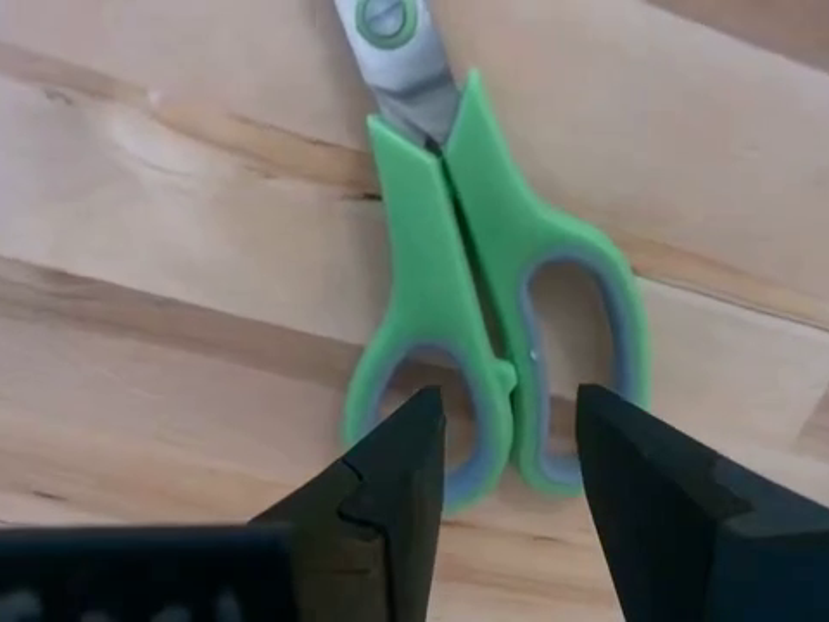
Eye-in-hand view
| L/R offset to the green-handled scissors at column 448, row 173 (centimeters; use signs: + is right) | -1.4 |
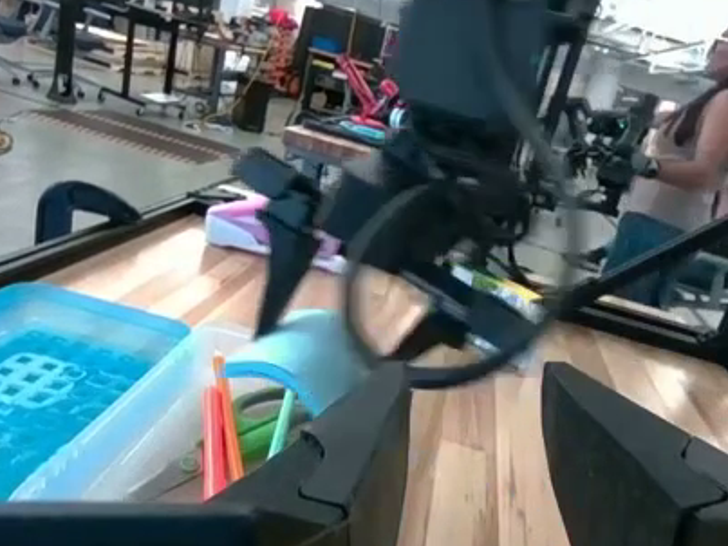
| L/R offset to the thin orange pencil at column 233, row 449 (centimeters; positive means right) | -12.2 |
